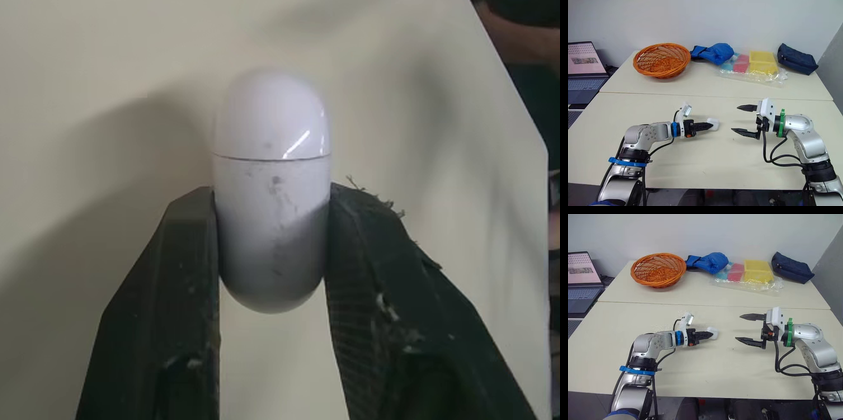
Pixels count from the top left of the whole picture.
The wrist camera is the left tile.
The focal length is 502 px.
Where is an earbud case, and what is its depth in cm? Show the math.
Pixel: (269, 186)
Edge pixels: (271, 71), (271, 312)
Span in pixels = 312 − 71 = 241 px
Actual span ≈ 4.1 cm
Depth = focal length × actual span / span in pixels = 502 × 4.1 / 241 = 8.5 cm
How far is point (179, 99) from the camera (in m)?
0.134
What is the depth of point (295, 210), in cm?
8.0
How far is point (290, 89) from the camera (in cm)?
8.4
